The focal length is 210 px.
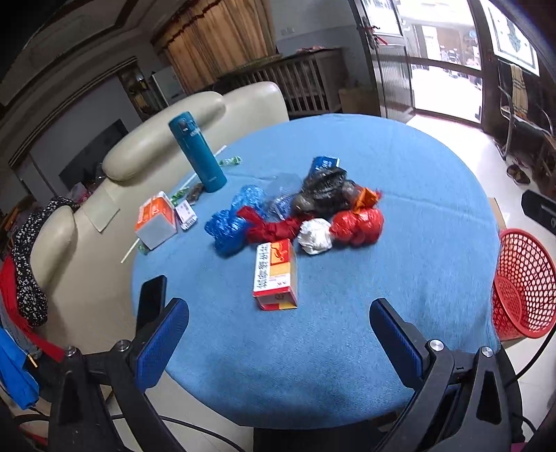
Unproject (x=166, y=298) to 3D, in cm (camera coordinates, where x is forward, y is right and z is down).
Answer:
(34.2, -20.3, 10.8)

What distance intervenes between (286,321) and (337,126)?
600 millimetres

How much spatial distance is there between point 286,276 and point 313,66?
83.28 inches

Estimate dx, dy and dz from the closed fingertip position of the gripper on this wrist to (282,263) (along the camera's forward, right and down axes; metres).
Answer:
(0.134, 0.007, -0.004)

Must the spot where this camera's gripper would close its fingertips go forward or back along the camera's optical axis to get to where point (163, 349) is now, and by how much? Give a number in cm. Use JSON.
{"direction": "back", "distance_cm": 5.4}

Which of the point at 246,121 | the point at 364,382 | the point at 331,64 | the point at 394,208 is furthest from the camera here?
the point at 331,64

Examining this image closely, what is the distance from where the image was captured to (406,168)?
0.39 m

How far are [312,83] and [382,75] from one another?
2.392ft

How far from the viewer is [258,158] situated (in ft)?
1.88

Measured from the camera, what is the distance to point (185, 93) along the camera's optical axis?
336.0cm

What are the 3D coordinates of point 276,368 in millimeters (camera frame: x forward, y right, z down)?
(225, -1, 156)

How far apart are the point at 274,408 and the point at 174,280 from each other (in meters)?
0.28

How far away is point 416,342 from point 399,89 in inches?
90.18

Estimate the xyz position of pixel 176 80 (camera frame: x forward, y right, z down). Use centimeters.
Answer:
(306.3, -204.2, -321.5)

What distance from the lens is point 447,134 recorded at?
1441 mm

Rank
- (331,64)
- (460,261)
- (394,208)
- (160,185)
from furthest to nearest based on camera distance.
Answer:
1. (331,64)
2. (160,185)
3. (394,208)
4. (460,261)

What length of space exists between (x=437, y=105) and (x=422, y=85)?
305 millimetres

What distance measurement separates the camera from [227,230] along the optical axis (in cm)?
33.7

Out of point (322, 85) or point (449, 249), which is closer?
point (449, 249)

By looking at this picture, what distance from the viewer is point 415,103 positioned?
1797 millimetres

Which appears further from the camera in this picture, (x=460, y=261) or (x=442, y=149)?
(x=442, y=149)

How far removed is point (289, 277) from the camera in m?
0.25

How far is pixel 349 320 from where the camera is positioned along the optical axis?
23.9 centimetres

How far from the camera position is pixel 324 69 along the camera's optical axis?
1.54 metres

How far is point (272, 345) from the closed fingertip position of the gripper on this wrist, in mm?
152

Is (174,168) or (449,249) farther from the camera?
(174,168)

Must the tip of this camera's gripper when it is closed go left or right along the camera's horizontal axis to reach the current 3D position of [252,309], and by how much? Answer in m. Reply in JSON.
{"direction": "left", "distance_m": 0.034}
